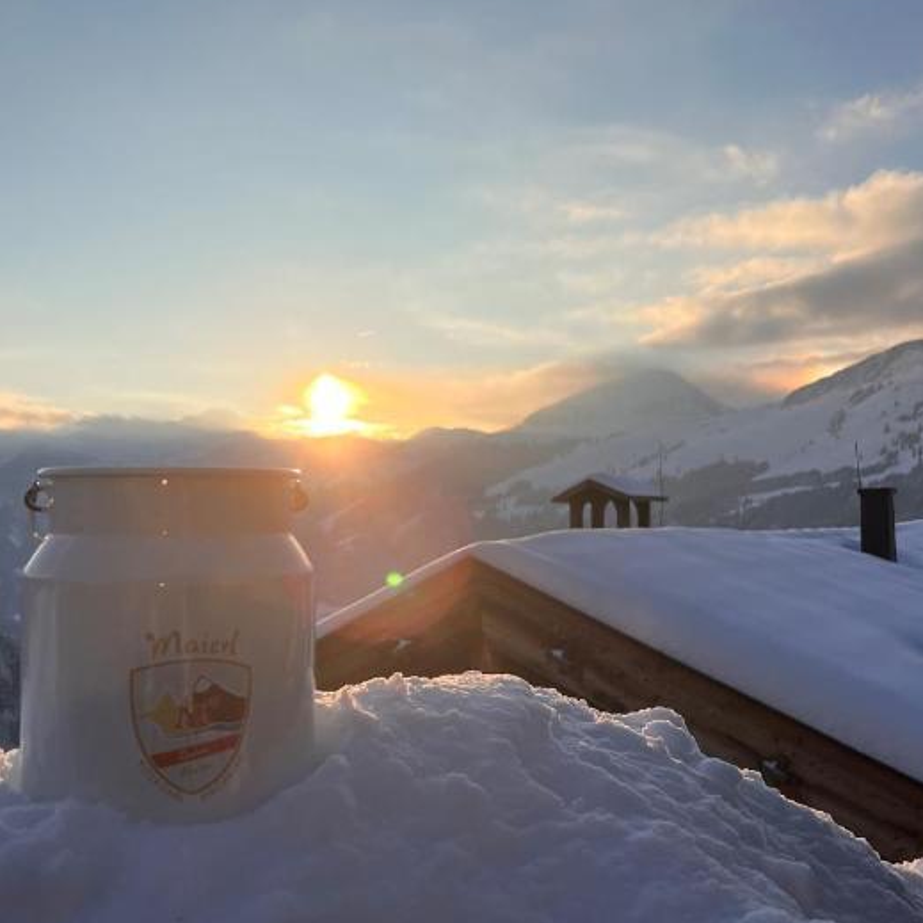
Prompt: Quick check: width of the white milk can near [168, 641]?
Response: roughly 22 centimetres

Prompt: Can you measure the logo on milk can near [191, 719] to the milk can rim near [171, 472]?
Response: roughly 19 centimetres

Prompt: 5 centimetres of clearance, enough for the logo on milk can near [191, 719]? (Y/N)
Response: N

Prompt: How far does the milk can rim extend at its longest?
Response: roughly 21 centimetres

